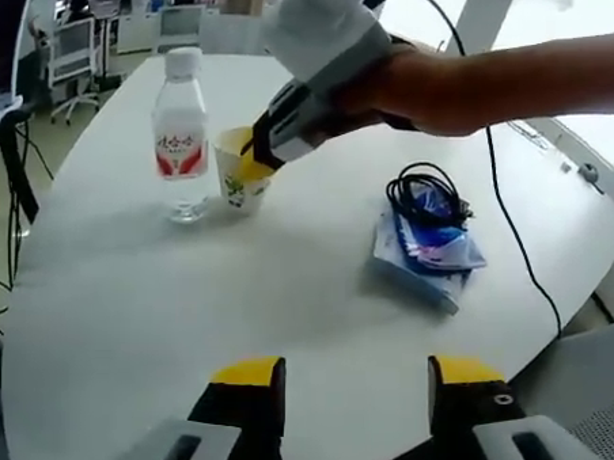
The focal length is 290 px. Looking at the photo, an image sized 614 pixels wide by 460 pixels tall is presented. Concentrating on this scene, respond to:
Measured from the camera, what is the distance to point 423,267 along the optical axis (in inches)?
11.64

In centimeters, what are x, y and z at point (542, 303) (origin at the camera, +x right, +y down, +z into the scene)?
(32.6, 10.6, 29.2)

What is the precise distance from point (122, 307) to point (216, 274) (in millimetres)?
98

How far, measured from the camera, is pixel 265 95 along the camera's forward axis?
2.027 feet

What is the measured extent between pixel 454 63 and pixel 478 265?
0.807 ft

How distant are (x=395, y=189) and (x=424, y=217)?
0.078 metres

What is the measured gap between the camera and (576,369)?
7.44 inches

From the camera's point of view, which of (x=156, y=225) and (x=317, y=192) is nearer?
(x=156, y=225)

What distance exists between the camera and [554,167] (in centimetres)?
88.2

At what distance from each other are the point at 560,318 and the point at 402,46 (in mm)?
409

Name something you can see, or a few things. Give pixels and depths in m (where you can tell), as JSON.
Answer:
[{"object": "cup", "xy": [239, 167], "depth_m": 0.255}, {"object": "bottle", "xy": [181, 136], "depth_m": 0.224}, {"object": "coiled black cable", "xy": [427, 194]}, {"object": "round white table", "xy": [281, 277], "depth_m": 0.269}, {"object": "blue-and-white packet", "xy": [428, 247], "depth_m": 0.309}]

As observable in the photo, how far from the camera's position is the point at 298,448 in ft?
0.523

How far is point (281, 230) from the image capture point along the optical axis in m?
0.314

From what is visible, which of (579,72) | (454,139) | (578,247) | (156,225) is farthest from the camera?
(454,139)

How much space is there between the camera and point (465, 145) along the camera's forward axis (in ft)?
2.199

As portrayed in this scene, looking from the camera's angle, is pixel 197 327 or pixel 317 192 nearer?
pixel 197 327

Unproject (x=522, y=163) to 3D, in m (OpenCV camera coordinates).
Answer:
(0.701, -0.229, 0.732)

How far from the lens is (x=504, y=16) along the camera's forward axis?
1.774 metres
